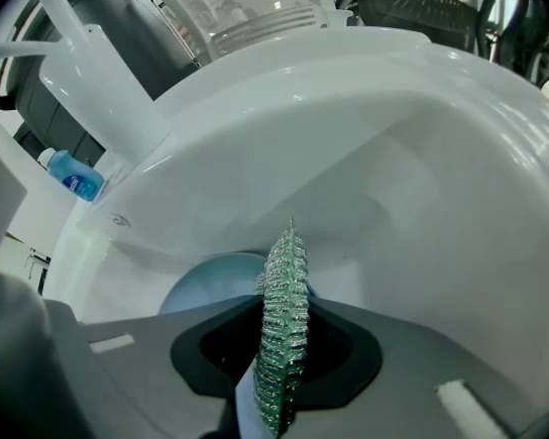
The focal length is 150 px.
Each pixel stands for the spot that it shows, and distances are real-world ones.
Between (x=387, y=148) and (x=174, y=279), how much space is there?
0.288 m

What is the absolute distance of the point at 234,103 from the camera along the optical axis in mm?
70

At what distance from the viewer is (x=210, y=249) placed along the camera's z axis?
168 millimetres

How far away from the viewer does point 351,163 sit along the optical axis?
7.2 cm

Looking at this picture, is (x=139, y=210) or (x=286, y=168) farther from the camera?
(x=139, y=210)

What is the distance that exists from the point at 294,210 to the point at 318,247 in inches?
2.18

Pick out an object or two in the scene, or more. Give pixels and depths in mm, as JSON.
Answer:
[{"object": "green scrubber", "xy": [285, 302], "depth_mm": 78}]

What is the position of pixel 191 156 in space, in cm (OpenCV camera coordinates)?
(-4.7, -3.5, 7.7)

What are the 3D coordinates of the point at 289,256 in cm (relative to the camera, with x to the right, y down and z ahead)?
(0.9, 2.3, 9.0)

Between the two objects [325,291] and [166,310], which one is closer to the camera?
[325,291]

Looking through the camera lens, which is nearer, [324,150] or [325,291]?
[324,150]

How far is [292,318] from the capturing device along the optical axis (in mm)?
74

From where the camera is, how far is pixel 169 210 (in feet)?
0.383

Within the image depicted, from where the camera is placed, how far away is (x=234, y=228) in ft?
0.426

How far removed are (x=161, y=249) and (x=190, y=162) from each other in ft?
0.551

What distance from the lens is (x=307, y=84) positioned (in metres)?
0.057

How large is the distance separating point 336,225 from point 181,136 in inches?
4.89

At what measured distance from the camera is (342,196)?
90mm
